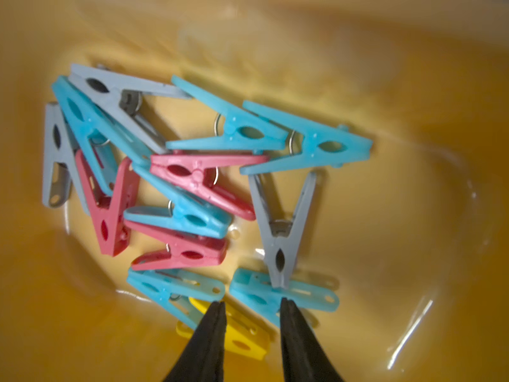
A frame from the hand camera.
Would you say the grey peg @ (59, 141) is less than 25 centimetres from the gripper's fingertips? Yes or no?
yes
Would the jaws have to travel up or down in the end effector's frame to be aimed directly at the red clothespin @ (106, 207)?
up
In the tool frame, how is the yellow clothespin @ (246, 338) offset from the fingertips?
0.5 centimetres to the left; 3.8 centimetres down; 1.1 centimetres forward
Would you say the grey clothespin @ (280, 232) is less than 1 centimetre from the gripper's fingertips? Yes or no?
no
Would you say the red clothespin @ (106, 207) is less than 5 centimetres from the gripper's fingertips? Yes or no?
no
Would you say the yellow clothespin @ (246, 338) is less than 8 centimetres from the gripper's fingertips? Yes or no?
yes
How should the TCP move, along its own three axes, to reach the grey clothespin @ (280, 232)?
1.2 centimetres to the right; 2.3 centimetres up; 2.4 centimetres forward
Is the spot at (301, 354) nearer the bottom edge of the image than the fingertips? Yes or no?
yes
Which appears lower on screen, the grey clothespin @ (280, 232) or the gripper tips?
the gripper tips
